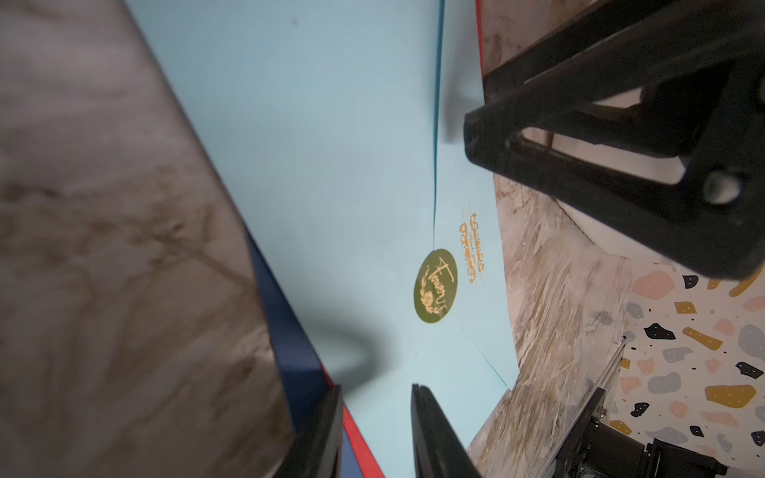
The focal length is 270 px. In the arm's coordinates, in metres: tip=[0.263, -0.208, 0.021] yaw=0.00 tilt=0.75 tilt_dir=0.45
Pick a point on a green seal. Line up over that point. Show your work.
Green seal: pixel (436, 276)
Spot straight below the gripper: (364, 386)
Gap right in the picture ≈ 0.040 m
Gap up in the picture ≈ 0.034 m
Picture right, in the arm's axes = (cos(yaw), sin(yaw)) = (cos(0.00), sin(0.00)) = (1.000, 0.000)
Picture up, in the arm's axes = (-sin(yaw), cos(yaw)) = (0.000, 1.000)
Move = gap right × picture right + gap up × picture up = 0.040 × (1.000, 0.000) + 0.034 × (0.000, 1.000) = (0.040, 0.034) m
Target = tip + move = (0.263, -0.208) + (0.040, 0.034) = (0.303, -0.174) m
Length of the move = √(0.040² + 0.034²) = 0.052 m
Lined up before the move (within 0.02 m)? 0.052 ≥ 0.02, so no
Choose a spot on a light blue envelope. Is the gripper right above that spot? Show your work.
Light blue envelope: pixel (304, 82)
Spot straight below the gripper: (364, 386)
Gap right in the picture ≈ -0.021 m
Gap up in the picture ≈ 0.094 m
Picture right, in the arm's axes = (cos(yaw), sin(yaw)) = (cos(0.00), sin(0.00)) = (1.000, 0.000)
Picture up, in the arm's axes = (-sin(yaw), cos(yaw)) = (0.000, 1.000)
Move = gap right × picture right + gap up × picture up = -0.021 × (1.000, 0.000) + 0.094 × (0.000, 1.000) = (-0.021, 0.094) m
Target = tip + move = (0.263, -0.208) + (-0.021, 0.094) = (0.242, -0.114) m
Length of the move = √((-0.021)² + 0.094²) = 0.096 m
Lined up (within 0.02 m)? 0.096 ≥ 0.02, so no
